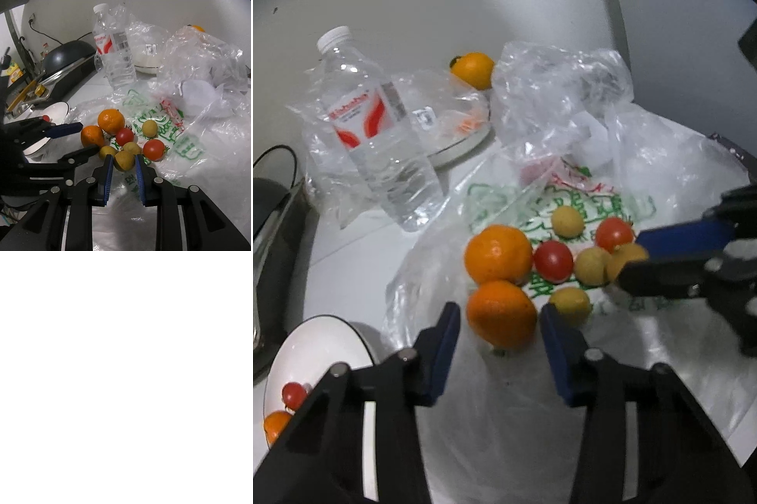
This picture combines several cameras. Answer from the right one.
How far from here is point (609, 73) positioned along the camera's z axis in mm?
158

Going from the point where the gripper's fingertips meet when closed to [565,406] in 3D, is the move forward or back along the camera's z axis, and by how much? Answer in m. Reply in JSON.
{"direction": "back", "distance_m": 0.025}

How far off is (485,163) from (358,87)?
0.130 meters

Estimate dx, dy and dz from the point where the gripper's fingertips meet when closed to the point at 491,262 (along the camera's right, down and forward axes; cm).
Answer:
(-0.4, -2.8, 0.6)

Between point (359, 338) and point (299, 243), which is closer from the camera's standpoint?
point (359, 338)

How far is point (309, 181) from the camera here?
23.3cm

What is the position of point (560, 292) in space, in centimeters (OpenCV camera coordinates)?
(3.2, 2.3, 13.3)

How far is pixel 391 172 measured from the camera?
0.187 meters

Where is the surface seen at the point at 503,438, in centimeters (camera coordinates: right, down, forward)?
(0.0, 10.1, 10.0)

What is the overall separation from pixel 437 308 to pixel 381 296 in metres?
0.084

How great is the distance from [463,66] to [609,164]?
1.209ft

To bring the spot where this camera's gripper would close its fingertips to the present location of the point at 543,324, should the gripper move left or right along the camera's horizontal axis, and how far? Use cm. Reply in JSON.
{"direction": "right", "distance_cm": 2.2}

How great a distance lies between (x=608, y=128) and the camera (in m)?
0.187

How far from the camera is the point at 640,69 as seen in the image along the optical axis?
1.182 feet

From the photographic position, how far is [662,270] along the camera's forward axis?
0.275 ft

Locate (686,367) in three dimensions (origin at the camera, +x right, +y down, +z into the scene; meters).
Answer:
(0.108, 0.068, 0.097)

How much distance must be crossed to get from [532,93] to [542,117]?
0.078 ft

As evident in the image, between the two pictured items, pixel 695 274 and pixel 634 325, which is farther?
pixel 634 325

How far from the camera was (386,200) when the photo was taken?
20.6cm

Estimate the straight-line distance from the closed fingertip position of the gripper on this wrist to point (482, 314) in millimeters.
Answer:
15

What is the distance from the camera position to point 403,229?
24.2cm

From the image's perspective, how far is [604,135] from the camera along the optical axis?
184 millimetres

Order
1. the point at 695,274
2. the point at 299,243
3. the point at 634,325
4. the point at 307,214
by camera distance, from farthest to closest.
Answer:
the point at 307,214 → the point at 299,243 → the point at 634,325 → the point at 695,274

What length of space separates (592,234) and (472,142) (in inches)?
8.51

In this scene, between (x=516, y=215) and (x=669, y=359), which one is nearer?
(x=669, y=359)

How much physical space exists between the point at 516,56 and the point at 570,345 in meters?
0.236

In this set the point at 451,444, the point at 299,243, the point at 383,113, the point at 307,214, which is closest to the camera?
the point at 451,444
